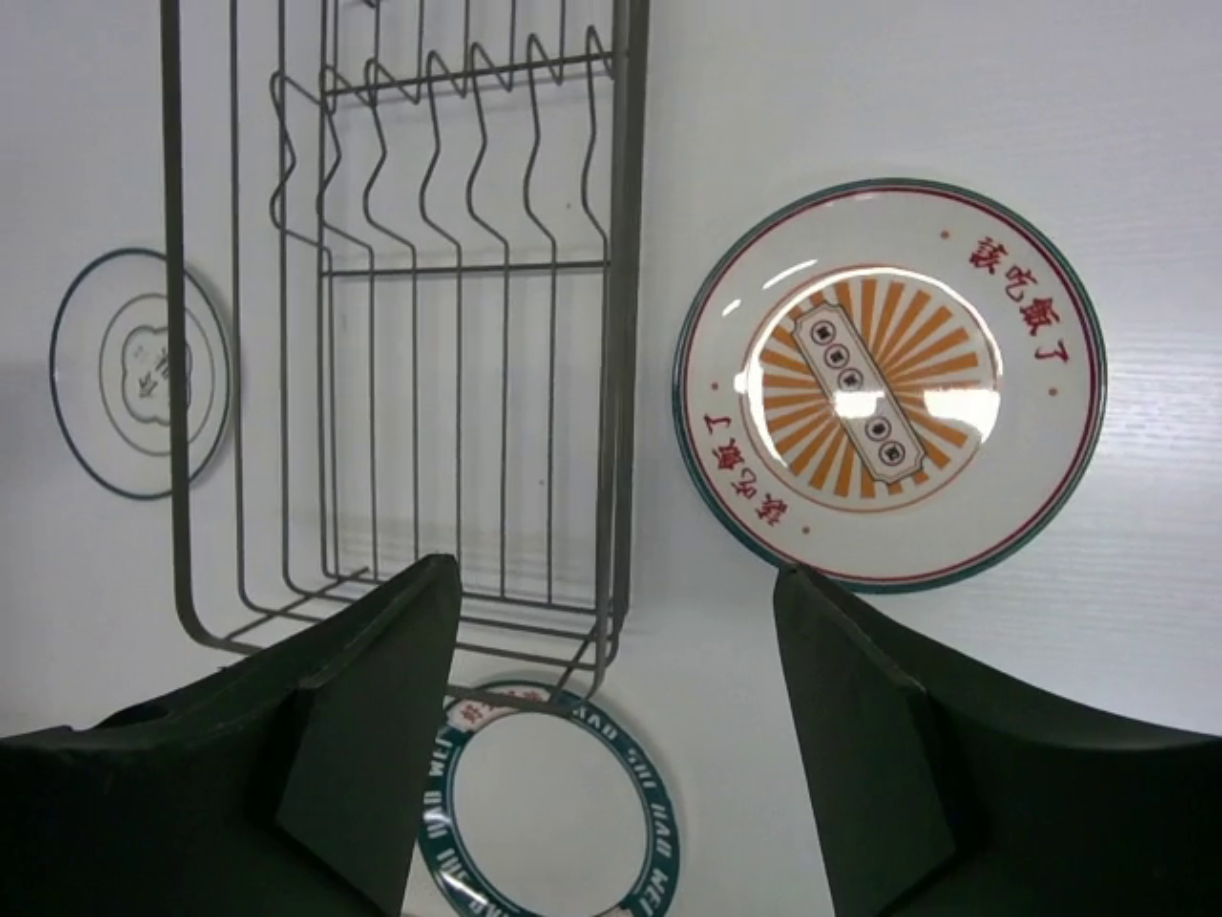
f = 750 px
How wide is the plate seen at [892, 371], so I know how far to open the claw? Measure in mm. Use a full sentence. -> The width across the plate seen at [892, 371] works out to 206 millimeters.
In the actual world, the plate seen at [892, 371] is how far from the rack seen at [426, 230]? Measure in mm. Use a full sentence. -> The distance from the plate seen at [892, 371] to the rack seen at [426, 230] is 287 millimeters.
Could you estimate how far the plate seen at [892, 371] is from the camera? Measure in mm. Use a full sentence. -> The plate seen at [892, 371] lies at roughly 376 millimeters from the camera.
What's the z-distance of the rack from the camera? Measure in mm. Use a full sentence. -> Relative to the camera, the rack sits at a depth of 460 millimeters.
